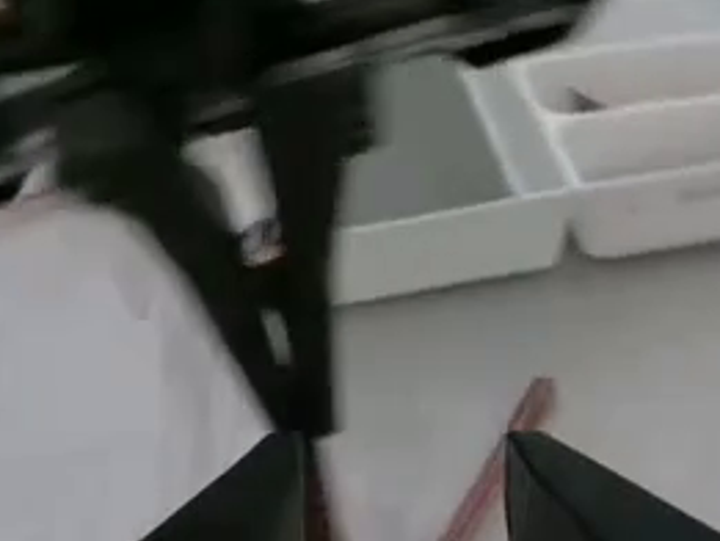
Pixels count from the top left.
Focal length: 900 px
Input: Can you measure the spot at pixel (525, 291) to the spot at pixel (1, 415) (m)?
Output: around 0.23 m
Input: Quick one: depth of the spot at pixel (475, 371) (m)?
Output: around 0.35 m
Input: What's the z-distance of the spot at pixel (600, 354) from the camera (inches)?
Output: around 14 in
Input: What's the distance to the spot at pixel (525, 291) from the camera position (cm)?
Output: around 39 cm
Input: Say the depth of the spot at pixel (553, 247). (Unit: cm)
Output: around 37 cm
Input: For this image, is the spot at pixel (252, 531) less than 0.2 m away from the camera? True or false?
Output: true
